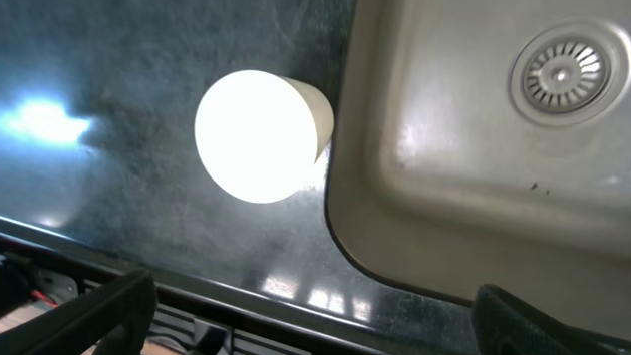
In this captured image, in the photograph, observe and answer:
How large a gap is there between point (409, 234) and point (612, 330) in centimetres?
18.9

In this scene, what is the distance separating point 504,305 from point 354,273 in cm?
22.5

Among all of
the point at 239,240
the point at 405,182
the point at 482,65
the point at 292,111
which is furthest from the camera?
the point at 405,182

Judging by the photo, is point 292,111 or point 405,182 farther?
point 405,182

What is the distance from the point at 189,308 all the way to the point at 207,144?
240mm

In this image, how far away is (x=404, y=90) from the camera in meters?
0.410

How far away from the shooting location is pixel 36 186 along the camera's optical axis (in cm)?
38.8

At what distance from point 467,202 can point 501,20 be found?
0.213 m

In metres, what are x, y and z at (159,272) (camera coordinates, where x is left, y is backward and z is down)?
(0.176, -0.365, 0.107)

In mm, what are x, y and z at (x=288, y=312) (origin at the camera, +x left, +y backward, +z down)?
(27, -327, 136)

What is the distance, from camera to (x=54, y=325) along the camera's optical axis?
6.3 centimetres

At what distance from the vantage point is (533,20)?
1.167ft

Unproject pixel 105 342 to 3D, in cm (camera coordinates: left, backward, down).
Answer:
(4.8, -7.4, 3.8)

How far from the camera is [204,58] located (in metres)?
0.279

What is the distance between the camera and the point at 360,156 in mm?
414

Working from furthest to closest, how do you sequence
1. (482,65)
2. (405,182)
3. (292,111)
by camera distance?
1. (405,182)
2. (482,65)
3. (292,111)

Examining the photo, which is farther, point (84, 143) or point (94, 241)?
point (94, 241)

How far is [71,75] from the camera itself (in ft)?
1.058

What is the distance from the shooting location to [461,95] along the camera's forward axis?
1.298ft

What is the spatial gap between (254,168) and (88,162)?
262mm

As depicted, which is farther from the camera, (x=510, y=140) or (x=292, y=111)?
(x=510, y=140)

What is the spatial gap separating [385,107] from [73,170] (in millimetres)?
373

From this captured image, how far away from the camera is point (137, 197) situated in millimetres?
347
